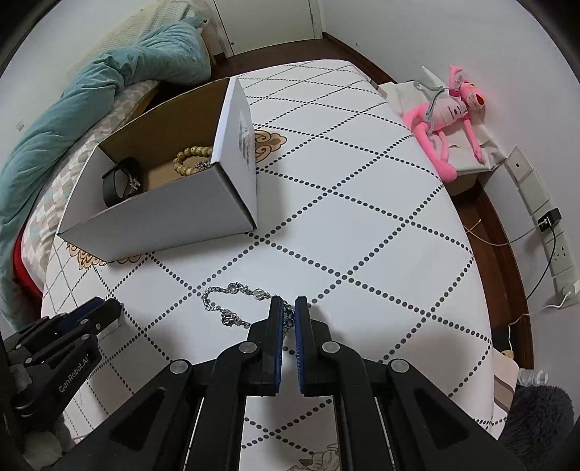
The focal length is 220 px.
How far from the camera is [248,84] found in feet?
0.88

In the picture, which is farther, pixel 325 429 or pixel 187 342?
pixel 187 342

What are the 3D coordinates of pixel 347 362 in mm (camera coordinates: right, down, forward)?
(19, 38, 64)

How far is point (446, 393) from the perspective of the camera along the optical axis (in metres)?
0.09

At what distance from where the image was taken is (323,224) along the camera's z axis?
0.512 ft

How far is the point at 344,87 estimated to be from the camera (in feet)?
0.75

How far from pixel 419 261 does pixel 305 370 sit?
11.1 cm

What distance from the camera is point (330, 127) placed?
197 millimetres

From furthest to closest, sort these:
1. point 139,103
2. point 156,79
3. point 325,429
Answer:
point 156,79 > point 139,103 > point 325,429

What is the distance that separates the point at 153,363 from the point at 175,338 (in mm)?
33

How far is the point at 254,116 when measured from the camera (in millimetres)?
225

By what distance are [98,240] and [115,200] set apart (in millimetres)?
43

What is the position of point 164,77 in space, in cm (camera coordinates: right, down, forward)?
(-52.5, -71.1, 63.0)

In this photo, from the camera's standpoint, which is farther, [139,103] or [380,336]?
[139,103]

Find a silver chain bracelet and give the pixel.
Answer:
(232,302)

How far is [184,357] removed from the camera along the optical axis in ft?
0.44

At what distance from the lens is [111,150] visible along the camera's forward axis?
0.18 m

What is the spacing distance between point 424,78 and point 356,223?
784 mm

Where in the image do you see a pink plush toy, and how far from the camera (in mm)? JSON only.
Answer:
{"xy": [446, 112], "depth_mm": 432}
